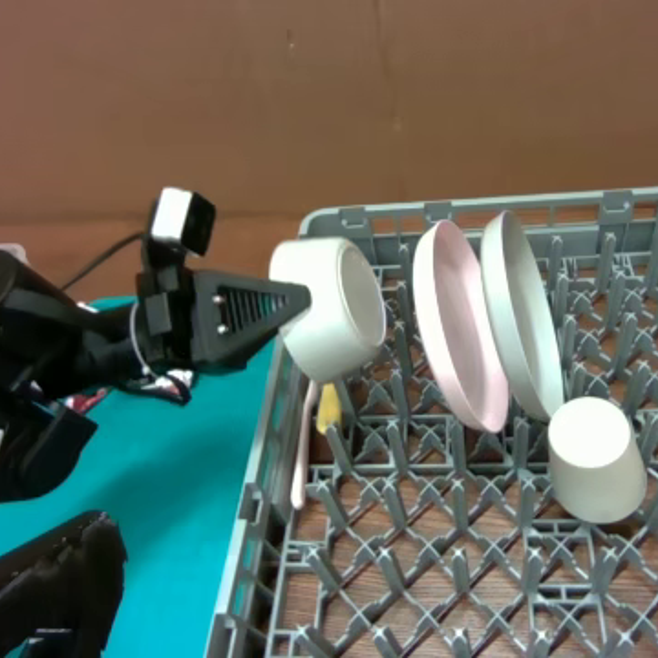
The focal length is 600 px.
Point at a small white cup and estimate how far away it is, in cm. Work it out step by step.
Location: (596, 463)
Opposite edges: (551, 471), (636, 450)
Apparent span = √((636 − 551)² + (471 − 450)²) = 88 px
Real span ≈ 6.2 cm
Depth = focal length × real span / apparent span = 600 × 6.2 / 88 = 42.3 cm
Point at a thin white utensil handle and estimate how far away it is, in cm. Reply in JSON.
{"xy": [304, 448], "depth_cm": 53.8}
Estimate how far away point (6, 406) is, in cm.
39.0
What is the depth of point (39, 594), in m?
0.074
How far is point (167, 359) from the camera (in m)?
0.391
